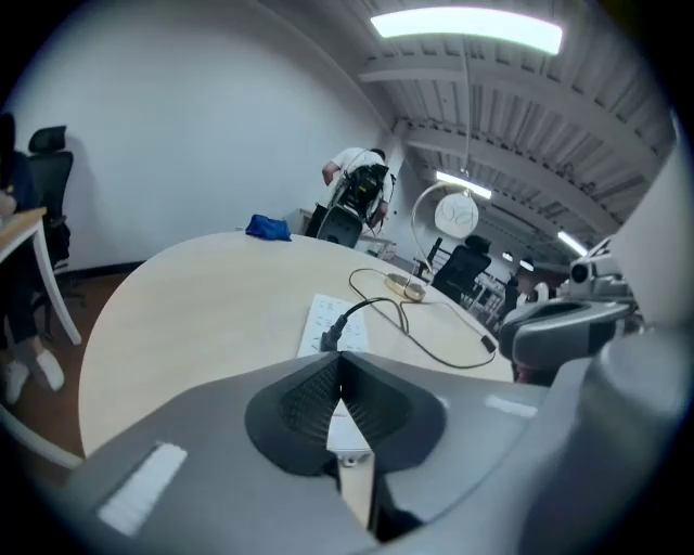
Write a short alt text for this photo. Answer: A robot gripper points at a pale table holding a white power strip, a black cable and a blue pouch-like item.
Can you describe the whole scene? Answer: A gray gripper with black fingers reaches over a light-colored rounded table with a white power strip, dark cables and a crumpled blue item on it. Behind the table, a person in a white top with black gear on their back stands near a white wall, and another person is partly visible at the left. Office chairs and bright ceiling lights fill out the room.
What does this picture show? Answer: It shows a fisheye view from a gripper over a table with a power strip and cables, in an office-like room with people in the background.
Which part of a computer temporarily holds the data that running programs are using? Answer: RAM
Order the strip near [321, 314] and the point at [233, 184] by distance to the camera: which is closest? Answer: The strip near [321, 314]
